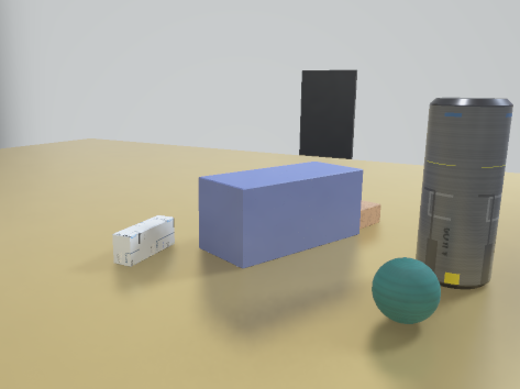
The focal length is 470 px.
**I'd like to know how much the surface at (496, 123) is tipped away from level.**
90°

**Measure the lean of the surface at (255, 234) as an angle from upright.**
0°

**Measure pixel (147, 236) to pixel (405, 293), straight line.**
0.211 m

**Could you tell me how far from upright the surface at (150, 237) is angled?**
0°

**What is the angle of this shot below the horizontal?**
13°

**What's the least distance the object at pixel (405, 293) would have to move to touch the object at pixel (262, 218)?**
0.106 m

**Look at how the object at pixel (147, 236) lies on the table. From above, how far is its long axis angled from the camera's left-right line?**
67°

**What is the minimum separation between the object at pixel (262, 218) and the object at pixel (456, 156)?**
0.083 m

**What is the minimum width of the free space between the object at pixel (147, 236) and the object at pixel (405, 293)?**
0.186 m

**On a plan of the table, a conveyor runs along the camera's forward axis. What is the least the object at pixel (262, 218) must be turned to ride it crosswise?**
41°

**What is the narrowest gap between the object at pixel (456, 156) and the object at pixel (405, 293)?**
0.045 m

